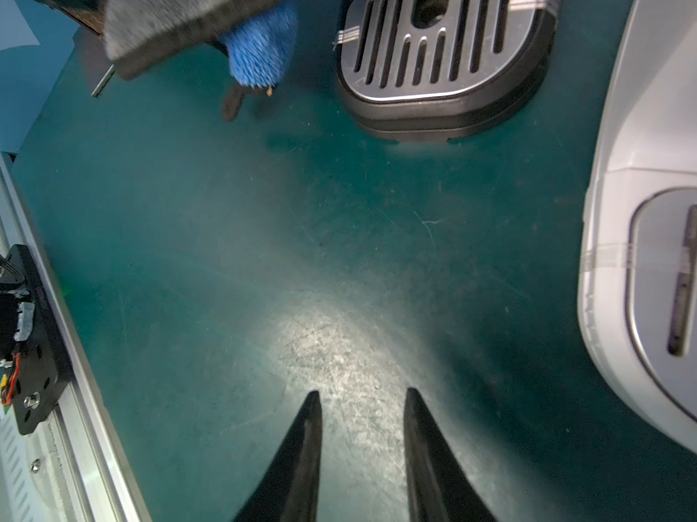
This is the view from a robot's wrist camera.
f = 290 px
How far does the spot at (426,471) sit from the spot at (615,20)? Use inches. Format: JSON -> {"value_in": 7.9}
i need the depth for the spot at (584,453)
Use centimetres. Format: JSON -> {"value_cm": 11.6}
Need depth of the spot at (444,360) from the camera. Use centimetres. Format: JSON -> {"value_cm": 14.2}
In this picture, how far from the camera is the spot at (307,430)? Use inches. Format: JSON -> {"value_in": 3.2}
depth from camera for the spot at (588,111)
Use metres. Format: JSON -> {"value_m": 0.134}
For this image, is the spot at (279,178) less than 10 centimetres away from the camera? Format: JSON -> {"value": false}
